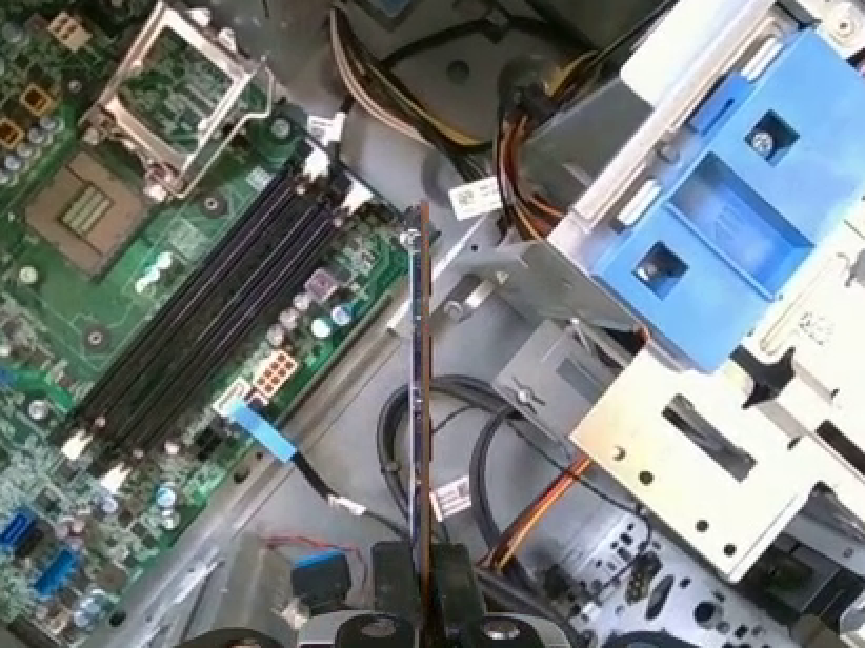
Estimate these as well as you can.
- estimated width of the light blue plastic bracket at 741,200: 1.7 inches
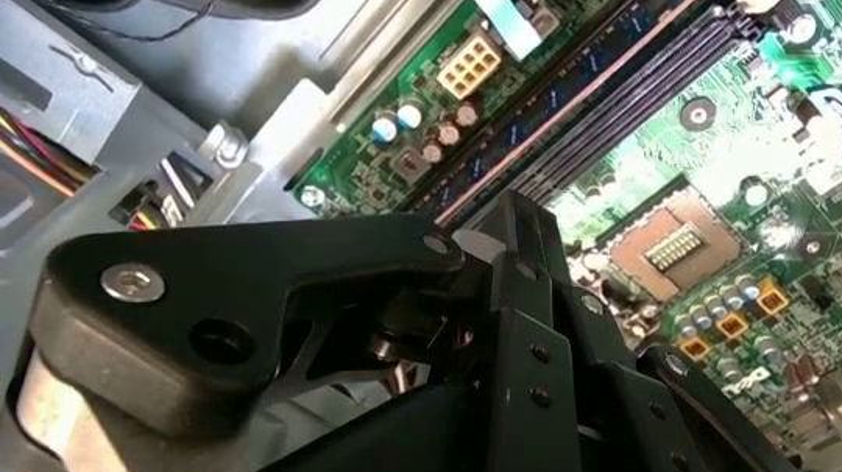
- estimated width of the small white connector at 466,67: 0.5 inches
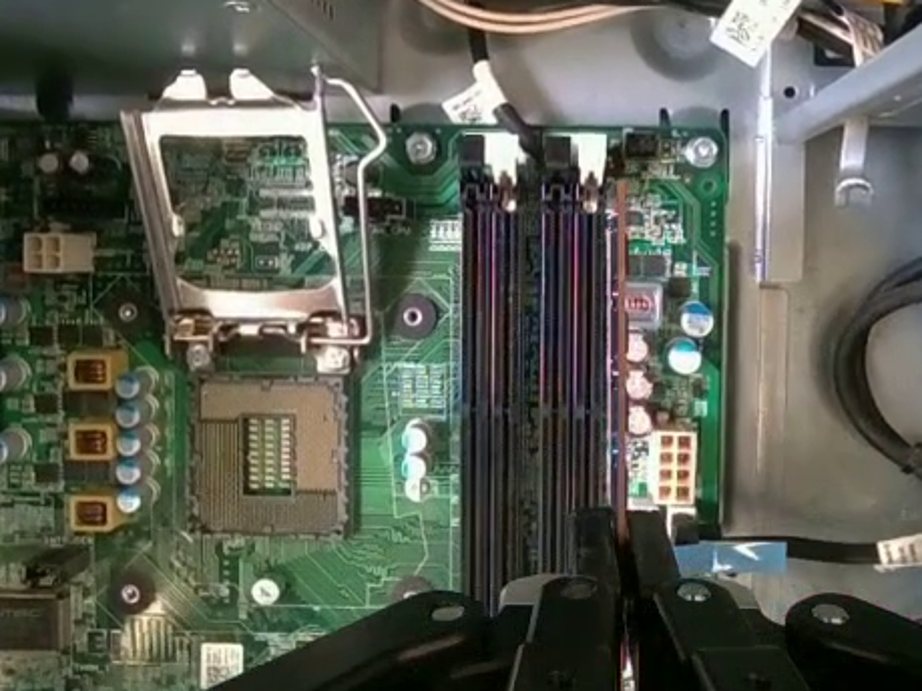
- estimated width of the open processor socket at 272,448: 1.5 inches
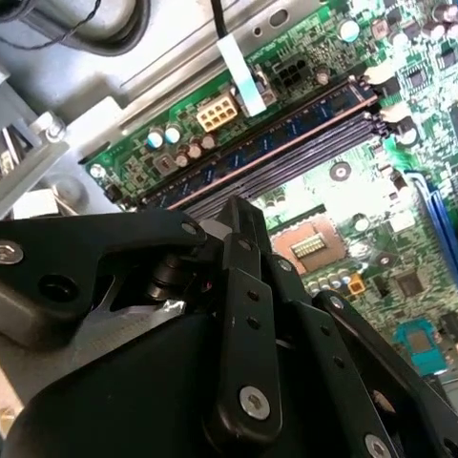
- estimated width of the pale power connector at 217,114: 0.5 inches
